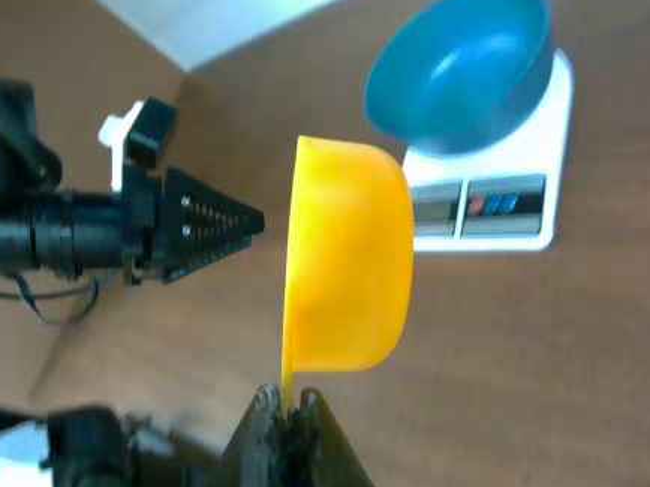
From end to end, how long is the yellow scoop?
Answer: About 50 mm.
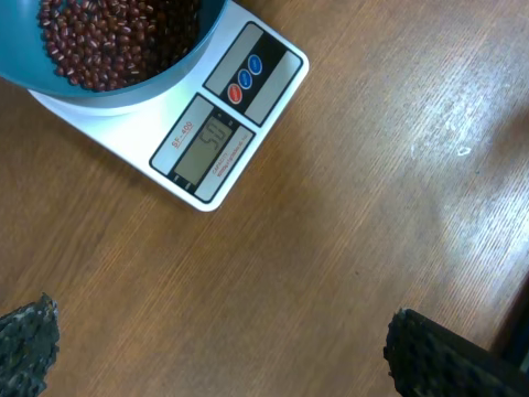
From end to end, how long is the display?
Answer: About 51 mm.
